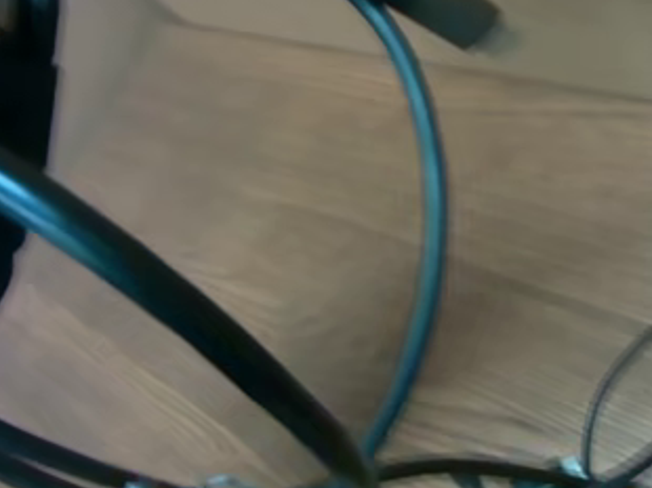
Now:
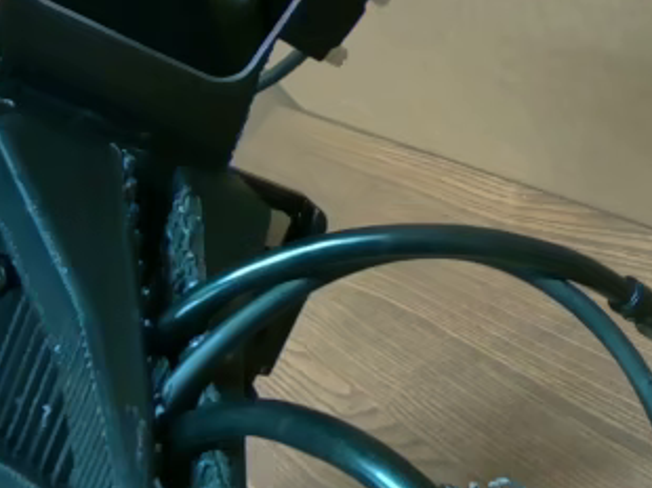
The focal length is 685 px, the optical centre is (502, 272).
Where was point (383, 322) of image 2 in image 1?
[307, 230]
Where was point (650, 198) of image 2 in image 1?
[556, 54]
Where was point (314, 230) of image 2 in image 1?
moved
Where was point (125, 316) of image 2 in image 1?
moved
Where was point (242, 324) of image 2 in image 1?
moved
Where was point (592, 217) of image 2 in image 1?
[502, 87]
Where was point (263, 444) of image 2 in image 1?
[206, 373]
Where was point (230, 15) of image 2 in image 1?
moved
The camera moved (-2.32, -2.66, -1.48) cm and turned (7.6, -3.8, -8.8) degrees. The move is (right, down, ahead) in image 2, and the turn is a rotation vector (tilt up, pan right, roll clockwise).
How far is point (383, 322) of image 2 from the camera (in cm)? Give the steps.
Match in image 1: (307, 230)
Lens distortion: small
Without the rotation = (307, 230) rotated by (-7.6, 3.8, 8.8) degrees = (357, 295)
Shift in y = 295 - 322 = -27 px
Pixels from centre = 295 - 272 = 23 px
Depth = (focal length · move down - pixels from centre · move ahead) / shift = (685 · (-2.66) - 23 · (-1.48)) / (-27) = (-1822.1 - (-34.04)) / (-27) = -1788.06 / (-27) = 66.2 cm
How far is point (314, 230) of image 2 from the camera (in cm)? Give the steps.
Match in image 1: it moved, so can't triangulate
Depth ≈ 17.2 cm
